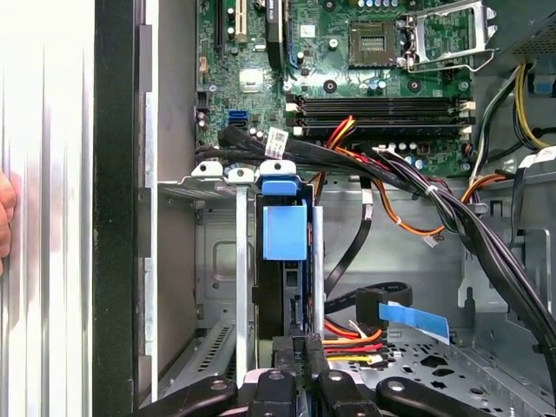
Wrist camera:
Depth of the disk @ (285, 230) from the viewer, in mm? 166 mm
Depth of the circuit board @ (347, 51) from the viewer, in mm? 307 mm
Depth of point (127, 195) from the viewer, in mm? 152 mm
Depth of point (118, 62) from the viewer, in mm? 153 mm
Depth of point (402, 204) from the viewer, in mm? 318 mm
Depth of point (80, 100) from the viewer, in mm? 332 mm
